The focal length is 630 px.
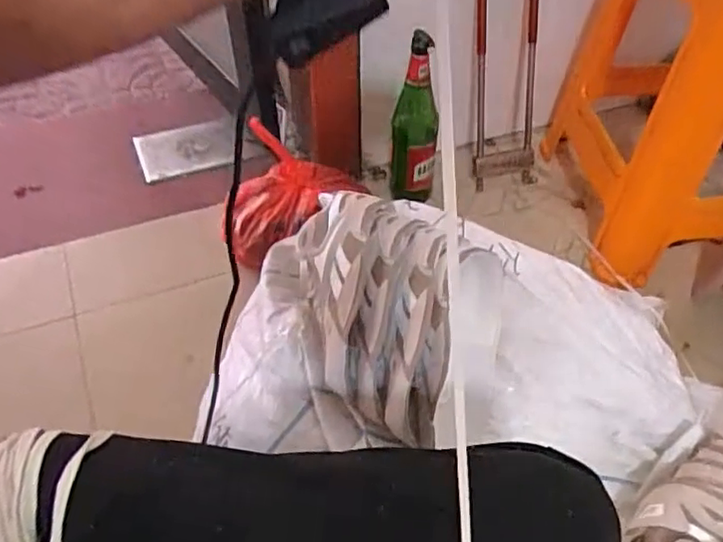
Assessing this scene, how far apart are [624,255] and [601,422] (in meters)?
0.395

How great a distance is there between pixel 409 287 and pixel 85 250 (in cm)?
52.7

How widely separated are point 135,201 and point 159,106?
0.691ft

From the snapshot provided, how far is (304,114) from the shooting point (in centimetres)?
102.7

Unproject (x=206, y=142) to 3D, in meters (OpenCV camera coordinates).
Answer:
(-0.250, -0.210, 1.079)

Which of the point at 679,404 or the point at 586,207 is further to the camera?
the point at 586,207

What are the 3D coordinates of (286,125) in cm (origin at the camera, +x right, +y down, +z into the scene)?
(-11.9, -23.7, 106.2)

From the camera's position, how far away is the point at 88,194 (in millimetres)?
1177

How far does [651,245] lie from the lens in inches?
37.78

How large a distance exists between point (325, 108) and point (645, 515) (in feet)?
2.343

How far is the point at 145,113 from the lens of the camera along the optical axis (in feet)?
4.247

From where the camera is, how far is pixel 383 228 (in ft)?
2.317

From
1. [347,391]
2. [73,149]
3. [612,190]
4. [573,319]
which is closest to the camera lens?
[347,391]

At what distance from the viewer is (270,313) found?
2.399ft

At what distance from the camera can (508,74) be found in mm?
1210

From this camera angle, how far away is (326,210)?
28.56 inches

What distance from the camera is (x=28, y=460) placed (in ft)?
1.286

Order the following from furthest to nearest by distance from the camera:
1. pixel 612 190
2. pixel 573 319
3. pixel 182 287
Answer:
1. pixel 612 190
2. pixel 182 287
3. pixel 573 319

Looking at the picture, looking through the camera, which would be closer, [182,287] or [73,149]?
[182,287]

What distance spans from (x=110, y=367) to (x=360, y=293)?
36.1 cm

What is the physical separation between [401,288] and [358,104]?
0.398 meters

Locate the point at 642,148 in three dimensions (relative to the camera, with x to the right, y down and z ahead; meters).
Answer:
(0.418, -0.183, 0.905)

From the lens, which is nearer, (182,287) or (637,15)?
(182,287)
